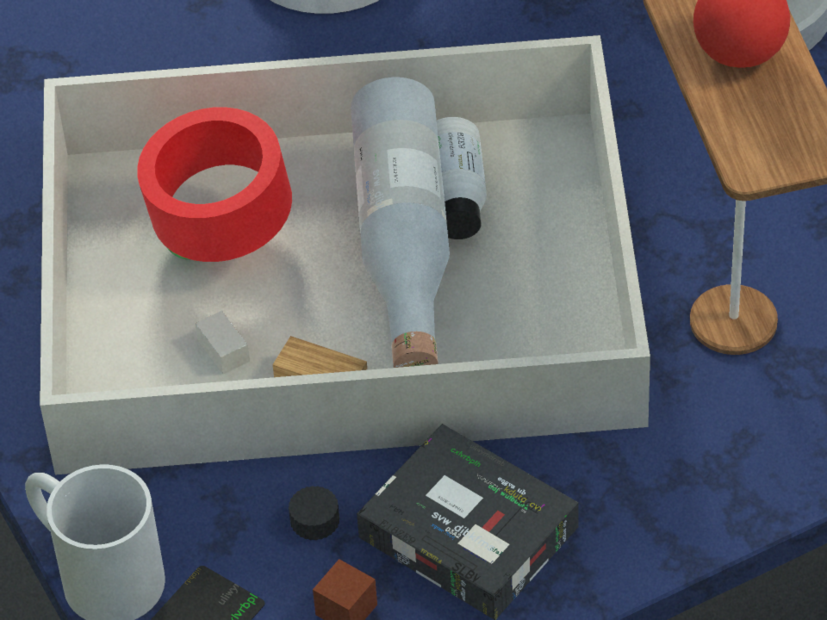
**Question:** Range to the surface at column 391, row 75, in cm? Roughly is fine.
**Answer:** About 219 cm.

**Question:** The cube at column 345, row 594 and the surface at column 419, row 442: distance, in cm? Roughly is fine.
**Answer:** About 15 cm.

**Question:** Give me the range from the camera to the cap at column 314, row 512. (in cm) Roughly is fine.
**Answer:** About 200 cm.

**Question:** Give the depth of the box at column 468, row 521 relative to the camera. (in cm) Roughly is fine.
**Answer:** About 197 cm.

**Question:** How far is the cube at column 345, row 594 from me, looking through this camera, in cm? Roughly is fine.
**Answer:** About 194 cm.

**Question:** In three-dimensional space, how far apart are the cap at column 314, row 512 and the box at column 468, row 521, in cm? Roughly is fine.
**Answer:** About 10 cm.

